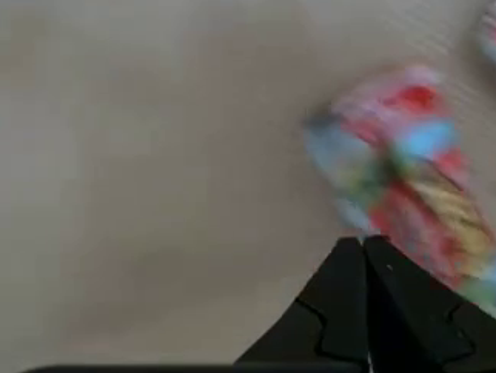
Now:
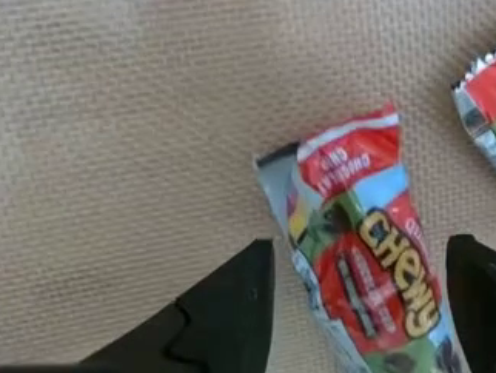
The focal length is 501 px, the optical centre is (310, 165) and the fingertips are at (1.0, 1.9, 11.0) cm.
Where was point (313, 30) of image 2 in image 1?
[342, 6]
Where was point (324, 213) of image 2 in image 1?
[374, 168]
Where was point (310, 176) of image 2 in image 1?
[358, 134]
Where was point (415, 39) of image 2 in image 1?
out of view
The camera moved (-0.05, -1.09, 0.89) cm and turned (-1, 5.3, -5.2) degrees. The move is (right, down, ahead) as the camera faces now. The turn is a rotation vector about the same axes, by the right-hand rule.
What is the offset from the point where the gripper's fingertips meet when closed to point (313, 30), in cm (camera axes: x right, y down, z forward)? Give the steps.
Match in image 1: (342, 6)
Lens distortion: small
Corrected for the turn = (342, 6) rotated by (1, -5.3, 5.2) degrees = (310, -2)
Disparity in y = -2 − 30 = -32 px
Pixels from centre = -2 − 165 = -167 px
Depth = (focal length × move down − pixels from centre × move ahead) ÷ disparity = (501 × (-1.09) − (-167) × 0.89) ÷ (-32) = (-546.09 − (-148.63)) ÷ (-32) = -397.46 ÷ (-32) = 12.4 cm
Right of the camera = (x − centre x) × depth ÷ focal length = (313 − 310) × 12.4 ÷ 501 = 0.1 cm
Down from the camera = (y − centre y) × depth ÷ focal length = (30 − 165) × 12.4 ÷ 501 = -3.3 cm
Offset = (right, down, depth) − fingertips = (0.1, -3.3, 12.4) − (1.0, 1.9, 11.0) = (-0.9, -5.2, 1.4) cm
Between the fingers? no
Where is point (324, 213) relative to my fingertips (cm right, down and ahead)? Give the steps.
Match in image 1: (374, 168)
Lens distortion: small
Corrected for the turn = (374, 168) rotated by (1, -5.3, 5.2) degrees = (327, 163)
Disparity in y = 163 − 213 = -50 px
Pixels from centre = 163 − 165 = -2 px
Depth = (focal length × move down − pixels from centre × move ahead) ÷ disparity = (501 × (-1.09) − (-2) × 0.89) ÷ (-50) = (-546.09 − (-1.78)) ÷ (-50) = -544.31 ÷ (-50) = 10.9 cm
Right of the camera = (x − centre x) × depth ÷ focal length = (324 − 310) × 10.9 ÷ 501 = 0.3 cm
Down from the camera = (y − centre y) × depth ÷ focal length = (213 − 165) × 10.9 ÷ 501 = 1.0 cm
Offset = (right, down, depth) − fingertips = (0.3, 1.0, 10.9) − (1.0, 1.9, 11.0) = (-0.7, -0.9, -0.1) cm
Between the fingers? yes
